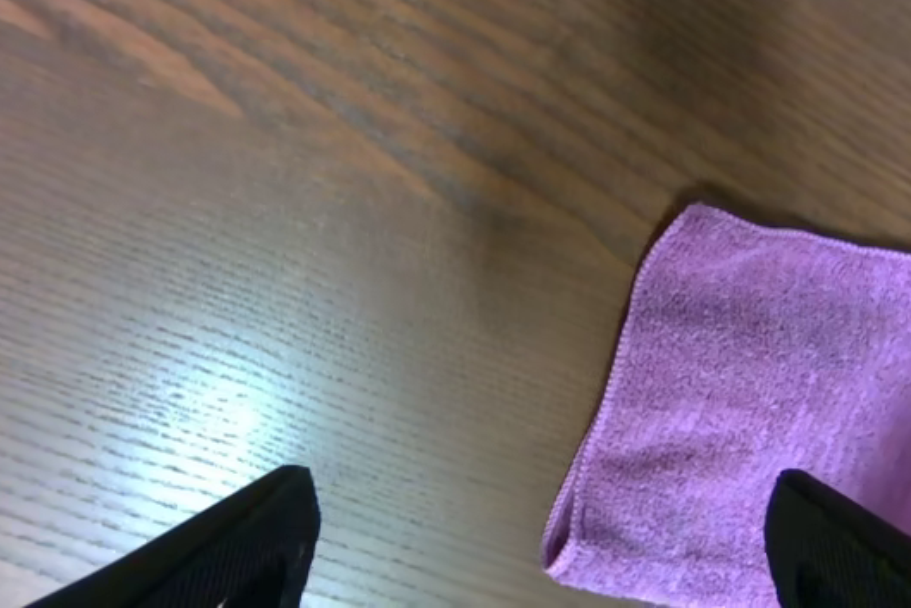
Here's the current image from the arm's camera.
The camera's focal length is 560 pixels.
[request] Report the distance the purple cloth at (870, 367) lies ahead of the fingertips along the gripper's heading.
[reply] approx. 140 millimetres
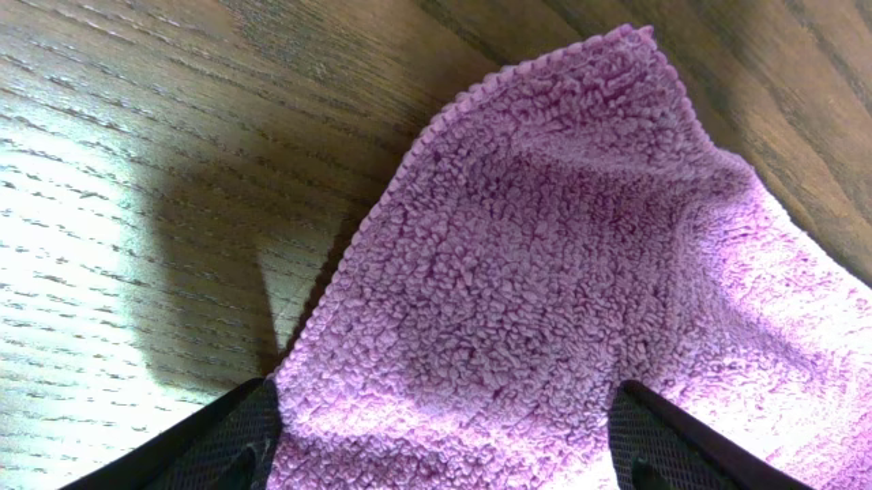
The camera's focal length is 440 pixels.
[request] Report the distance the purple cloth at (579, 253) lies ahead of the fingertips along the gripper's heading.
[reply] approx. 18 millimetres
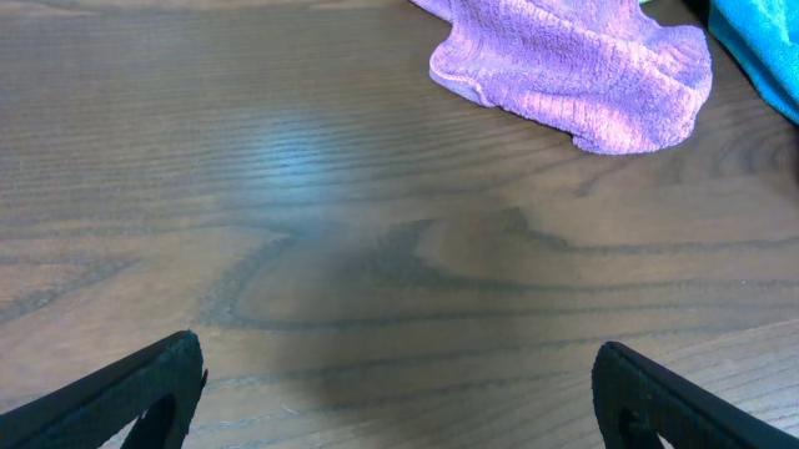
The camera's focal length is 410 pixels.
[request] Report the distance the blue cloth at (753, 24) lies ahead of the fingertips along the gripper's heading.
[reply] approx. 267 millimetres
